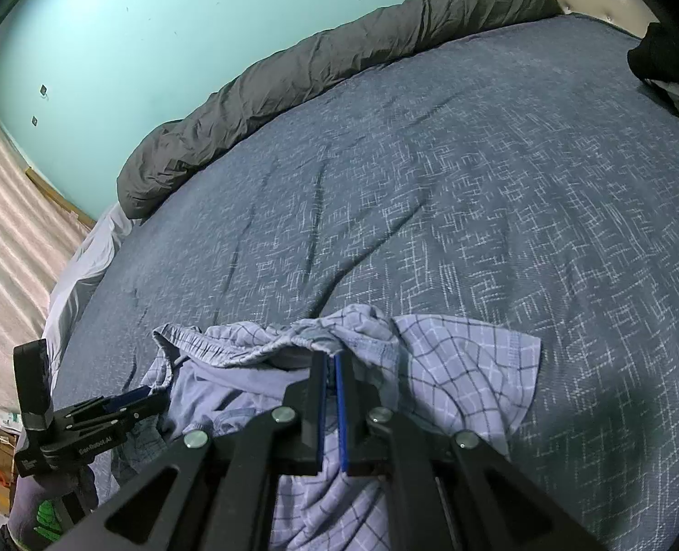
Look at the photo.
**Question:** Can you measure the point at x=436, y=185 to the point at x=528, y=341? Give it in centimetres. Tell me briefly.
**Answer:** Approximately 15.3 centimeters.

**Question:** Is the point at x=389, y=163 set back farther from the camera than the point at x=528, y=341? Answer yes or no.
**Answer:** yes

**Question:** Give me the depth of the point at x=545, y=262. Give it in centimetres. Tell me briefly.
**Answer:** Approximately 13.6 centimeters.

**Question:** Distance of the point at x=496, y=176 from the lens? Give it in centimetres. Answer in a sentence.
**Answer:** The depth is 19.2 centimeters.

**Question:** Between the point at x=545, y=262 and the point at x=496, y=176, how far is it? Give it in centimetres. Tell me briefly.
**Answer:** About 9.1 centimeters.

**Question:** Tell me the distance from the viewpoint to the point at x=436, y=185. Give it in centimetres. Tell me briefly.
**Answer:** 22.1 centimeters from the camera.

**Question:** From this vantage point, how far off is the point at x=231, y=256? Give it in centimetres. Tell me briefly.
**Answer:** Looks like 32.2 centimeters.

